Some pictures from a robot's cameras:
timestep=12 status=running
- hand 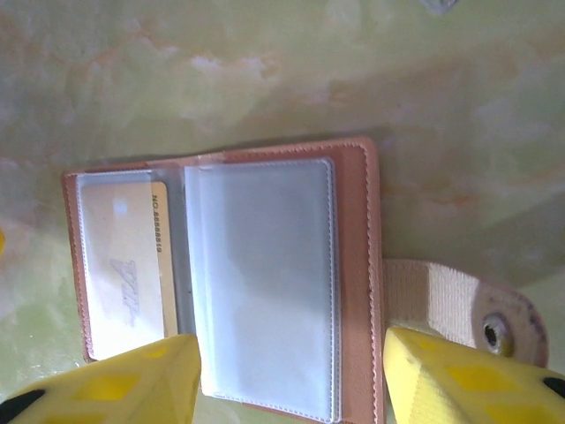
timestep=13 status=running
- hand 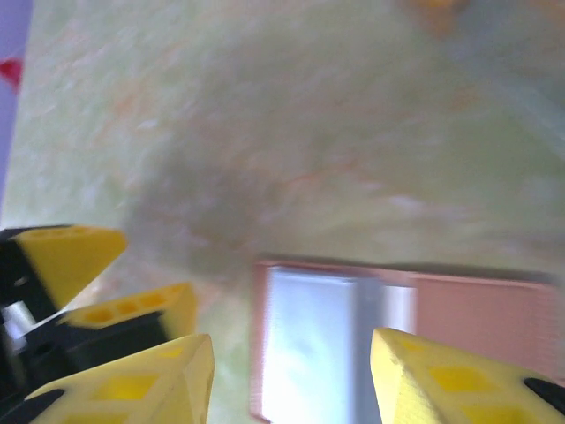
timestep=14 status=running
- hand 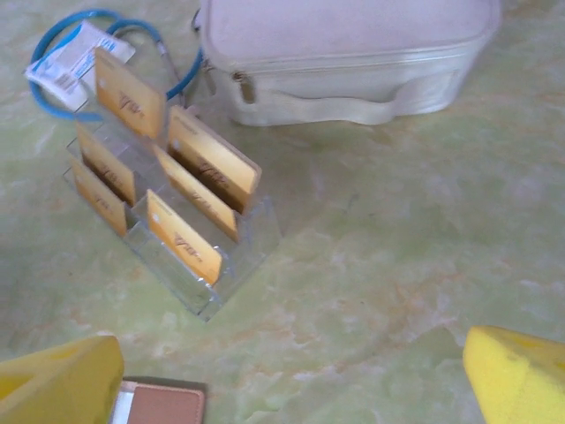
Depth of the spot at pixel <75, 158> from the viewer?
0.317 m
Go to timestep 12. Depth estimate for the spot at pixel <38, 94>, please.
0.190 m
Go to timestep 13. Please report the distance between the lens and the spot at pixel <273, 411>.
0.216 m
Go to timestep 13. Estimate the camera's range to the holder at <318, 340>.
0.195 m
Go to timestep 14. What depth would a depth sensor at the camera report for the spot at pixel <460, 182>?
0.328 m
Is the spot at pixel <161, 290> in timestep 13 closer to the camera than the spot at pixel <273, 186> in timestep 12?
No
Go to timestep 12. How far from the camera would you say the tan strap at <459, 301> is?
0.111 m
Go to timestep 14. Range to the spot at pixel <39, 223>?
0.350 m
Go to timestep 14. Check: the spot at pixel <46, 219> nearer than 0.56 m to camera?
Yes
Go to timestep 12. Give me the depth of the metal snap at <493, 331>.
0.106 m
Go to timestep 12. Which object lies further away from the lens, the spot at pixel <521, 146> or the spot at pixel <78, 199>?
The spot at pixel <78, 199>
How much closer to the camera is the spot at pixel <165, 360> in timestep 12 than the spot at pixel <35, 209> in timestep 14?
0.282 m
